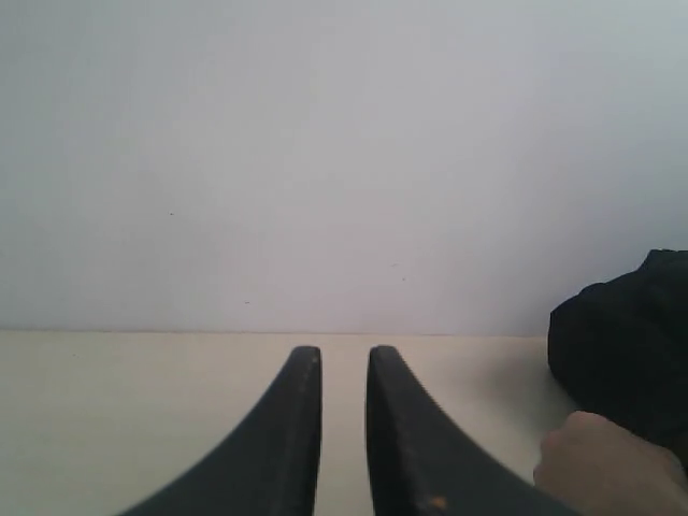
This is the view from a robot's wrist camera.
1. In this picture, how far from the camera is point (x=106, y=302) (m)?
around 0.720m
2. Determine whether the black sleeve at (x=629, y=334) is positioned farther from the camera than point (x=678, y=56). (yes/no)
no
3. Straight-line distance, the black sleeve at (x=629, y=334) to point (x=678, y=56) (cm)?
around 37.2cm
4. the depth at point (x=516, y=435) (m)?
around 0.520m
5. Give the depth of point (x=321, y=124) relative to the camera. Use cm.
around 64.9cm
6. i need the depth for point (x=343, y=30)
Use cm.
around 61.8cm
